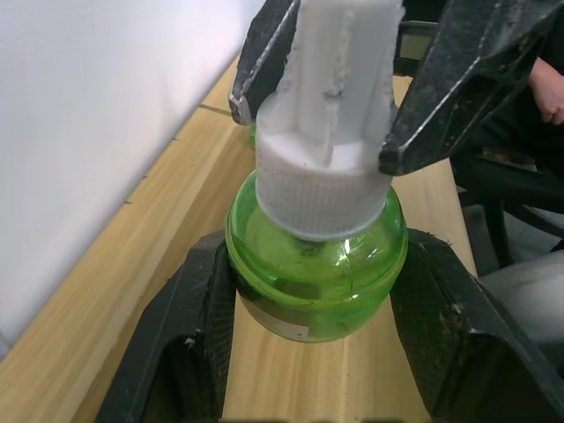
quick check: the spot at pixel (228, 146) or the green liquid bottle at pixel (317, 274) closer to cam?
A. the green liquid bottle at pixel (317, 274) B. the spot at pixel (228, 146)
A
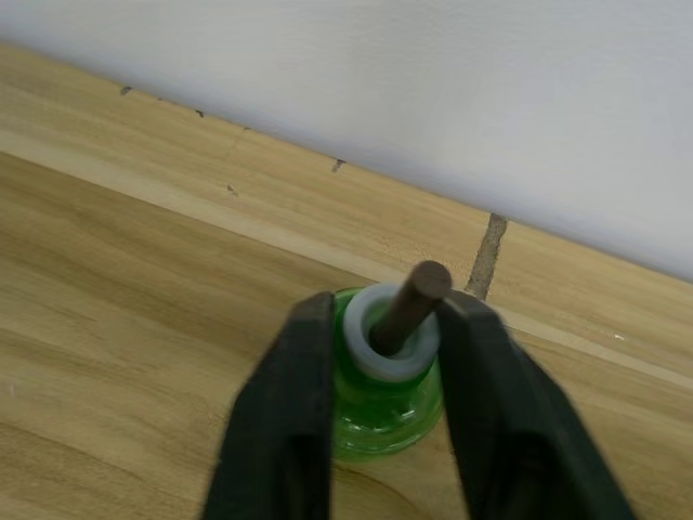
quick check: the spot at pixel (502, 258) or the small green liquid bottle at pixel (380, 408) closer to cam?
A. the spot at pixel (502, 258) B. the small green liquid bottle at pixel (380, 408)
B
